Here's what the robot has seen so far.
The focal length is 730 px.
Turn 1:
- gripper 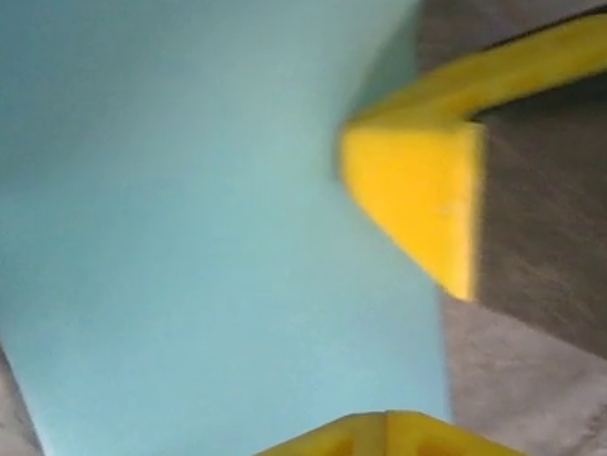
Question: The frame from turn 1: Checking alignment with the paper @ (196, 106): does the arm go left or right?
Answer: Left, as far as I can tell.

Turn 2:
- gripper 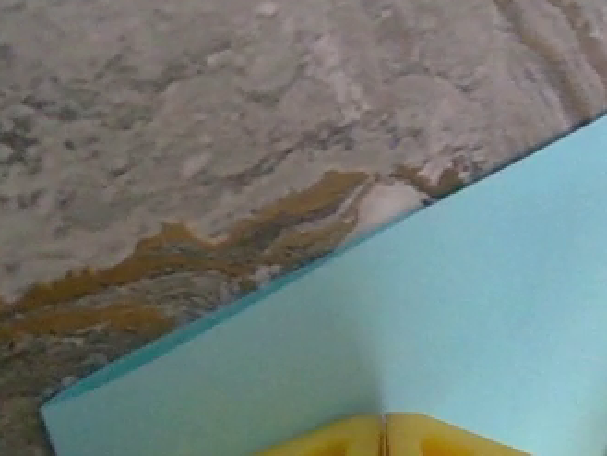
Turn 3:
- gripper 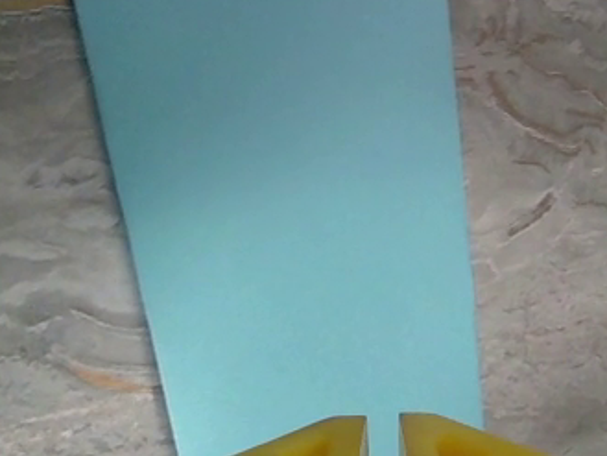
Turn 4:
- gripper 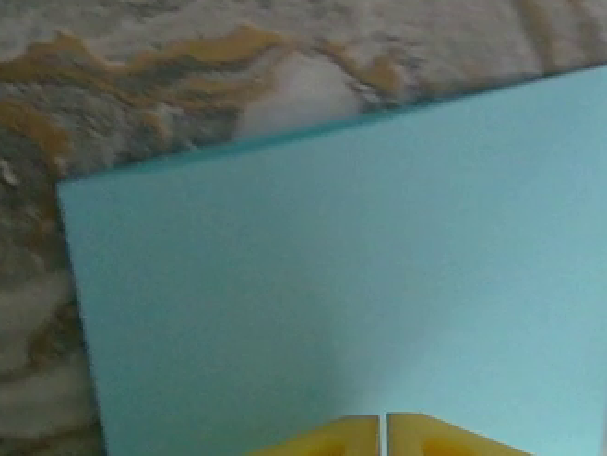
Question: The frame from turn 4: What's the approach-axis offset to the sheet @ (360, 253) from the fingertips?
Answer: 17 millimeters from the fingertips.

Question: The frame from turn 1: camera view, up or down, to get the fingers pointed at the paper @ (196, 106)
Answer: The gripper should go up.

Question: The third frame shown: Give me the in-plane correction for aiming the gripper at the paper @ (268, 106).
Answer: Correction is 25 millimeters left and 15 millimeters up.

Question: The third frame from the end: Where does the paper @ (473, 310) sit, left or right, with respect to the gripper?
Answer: For the paper @ (473, 310), it's right.

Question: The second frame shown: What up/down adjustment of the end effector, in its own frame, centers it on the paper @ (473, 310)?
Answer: 12 millimeters up.

